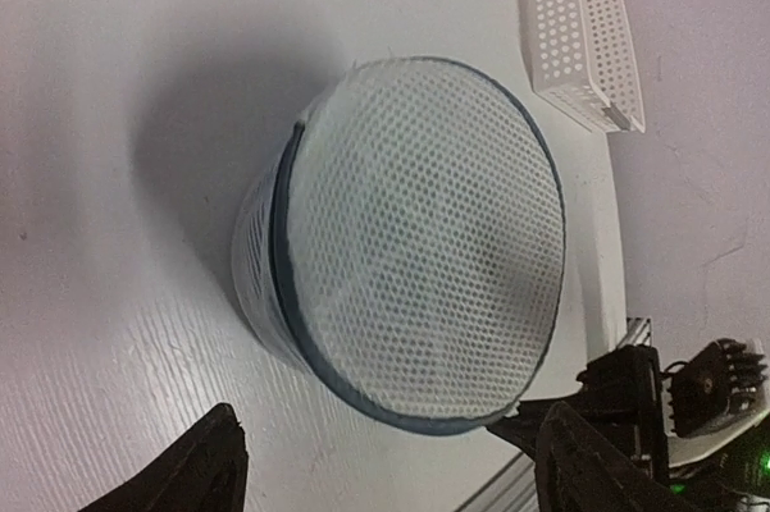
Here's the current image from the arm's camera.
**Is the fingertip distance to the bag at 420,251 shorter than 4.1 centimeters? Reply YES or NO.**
NO

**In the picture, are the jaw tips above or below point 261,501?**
above

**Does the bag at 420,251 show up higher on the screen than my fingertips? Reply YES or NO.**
YES

